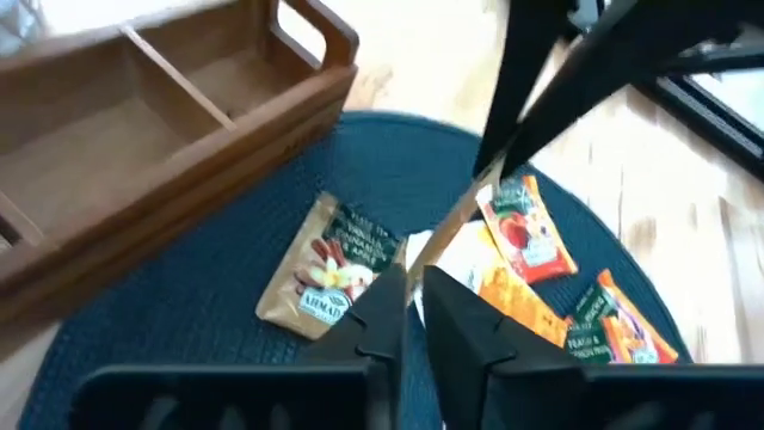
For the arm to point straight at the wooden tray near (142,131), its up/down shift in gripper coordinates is 3.0 centimetres up.
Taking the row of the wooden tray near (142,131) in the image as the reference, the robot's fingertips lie below it.
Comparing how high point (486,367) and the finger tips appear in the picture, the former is lower.
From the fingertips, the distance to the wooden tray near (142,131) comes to 16.7 centimetres.
